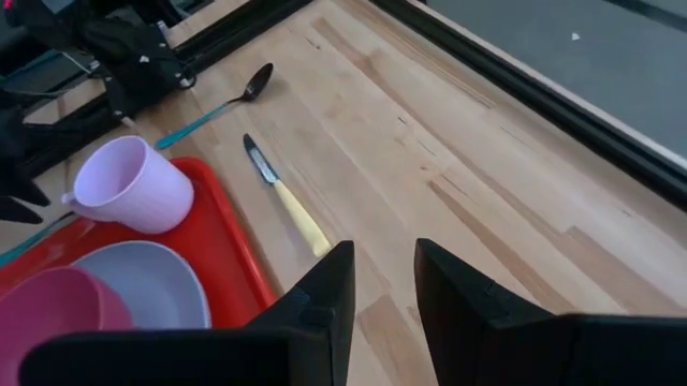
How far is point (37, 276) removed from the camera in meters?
0.315

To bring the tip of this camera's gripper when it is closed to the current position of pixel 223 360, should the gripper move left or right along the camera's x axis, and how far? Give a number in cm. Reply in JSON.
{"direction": "left", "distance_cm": 2.3}

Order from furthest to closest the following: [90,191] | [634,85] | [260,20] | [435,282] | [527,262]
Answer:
[634,85] > [260,20] > [90,191] > [527,262] > [435,282]

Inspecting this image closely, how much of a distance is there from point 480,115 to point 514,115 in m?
0.035

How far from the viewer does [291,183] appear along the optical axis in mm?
407

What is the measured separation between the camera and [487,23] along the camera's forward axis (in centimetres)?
173.6

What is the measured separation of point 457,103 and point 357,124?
0.119 metres

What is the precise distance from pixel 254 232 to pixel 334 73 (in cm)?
24.6

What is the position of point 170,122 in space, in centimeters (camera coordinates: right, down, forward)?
(-27.4, -10.9, 52.7)

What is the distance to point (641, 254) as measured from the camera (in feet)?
0.913

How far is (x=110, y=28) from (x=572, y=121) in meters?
0.589

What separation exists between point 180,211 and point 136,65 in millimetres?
276

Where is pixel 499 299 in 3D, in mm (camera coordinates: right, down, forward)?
(28, 20, 65)

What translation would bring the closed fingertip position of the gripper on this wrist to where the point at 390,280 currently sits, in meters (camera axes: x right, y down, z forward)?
(0.027, 0.062, 0.212)

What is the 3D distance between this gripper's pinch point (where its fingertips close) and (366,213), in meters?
0.253

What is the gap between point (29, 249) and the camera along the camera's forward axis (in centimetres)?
43.3

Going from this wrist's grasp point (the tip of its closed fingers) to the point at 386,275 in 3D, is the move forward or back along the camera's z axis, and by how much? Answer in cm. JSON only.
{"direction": "forward", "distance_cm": 21.6}

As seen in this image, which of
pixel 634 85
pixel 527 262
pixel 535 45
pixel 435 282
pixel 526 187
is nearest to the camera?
pixel 435 282

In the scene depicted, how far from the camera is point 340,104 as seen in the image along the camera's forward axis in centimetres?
45.1

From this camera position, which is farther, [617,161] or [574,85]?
[574,85]

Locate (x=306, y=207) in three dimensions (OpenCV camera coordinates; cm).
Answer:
(-4.8, 1.5, 38.5)

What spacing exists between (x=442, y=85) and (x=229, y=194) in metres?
0.293

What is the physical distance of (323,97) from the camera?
0.466 meters

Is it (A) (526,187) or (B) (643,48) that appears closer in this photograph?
(A) (526,187)

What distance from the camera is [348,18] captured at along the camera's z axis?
1.769 feet

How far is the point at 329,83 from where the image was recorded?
476 millimetres
